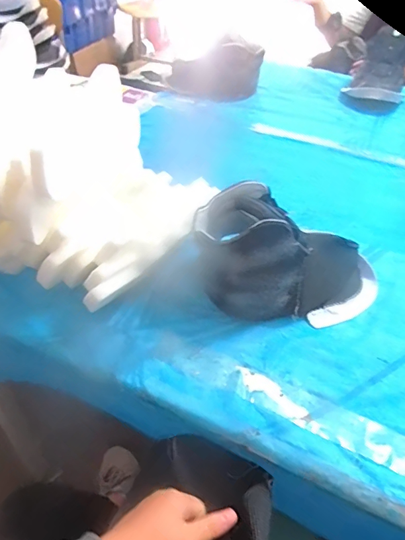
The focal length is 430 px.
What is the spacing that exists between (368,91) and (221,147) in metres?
0.53

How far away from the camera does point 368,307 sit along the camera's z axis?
628mm

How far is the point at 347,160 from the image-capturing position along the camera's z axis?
38.28 inches

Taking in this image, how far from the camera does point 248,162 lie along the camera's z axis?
929 millimetres

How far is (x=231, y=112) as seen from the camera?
1138 millimetres

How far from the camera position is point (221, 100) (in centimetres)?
119.9

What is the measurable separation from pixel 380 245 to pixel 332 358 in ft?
0.88

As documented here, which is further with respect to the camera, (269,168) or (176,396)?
(269,168)

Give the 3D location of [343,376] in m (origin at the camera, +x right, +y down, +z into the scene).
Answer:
(0.177, 0.133, 0.541)

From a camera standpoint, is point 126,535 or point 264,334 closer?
point 126,535

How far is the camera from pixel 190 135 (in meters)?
1.05

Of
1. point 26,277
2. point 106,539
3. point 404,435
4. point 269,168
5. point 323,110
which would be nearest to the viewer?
point 106,539

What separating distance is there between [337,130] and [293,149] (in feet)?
0.55

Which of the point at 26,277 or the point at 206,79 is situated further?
the point at 206,79

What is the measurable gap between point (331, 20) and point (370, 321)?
5.289 ft

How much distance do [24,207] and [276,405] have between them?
0.37 metres

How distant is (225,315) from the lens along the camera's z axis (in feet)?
2.01

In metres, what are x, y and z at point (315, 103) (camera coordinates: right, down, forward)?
(0.315, -0.464, 1.205)

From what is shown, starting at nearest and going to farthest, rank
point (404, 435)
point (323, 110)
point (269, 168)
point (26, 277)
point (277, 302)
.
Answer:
1. point (404, 435)
2. point (277, 302)
3. point (26, 277)
4. point (269, 168)
5. point (323, 110)

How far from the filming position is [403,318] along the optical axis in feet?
2.02

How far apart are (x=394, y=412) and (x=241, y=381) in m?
0.18

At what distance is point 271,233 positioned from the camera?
1.780ft

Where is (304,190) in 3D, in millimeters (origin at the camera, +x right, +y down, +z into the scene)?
(203, -158, 863)
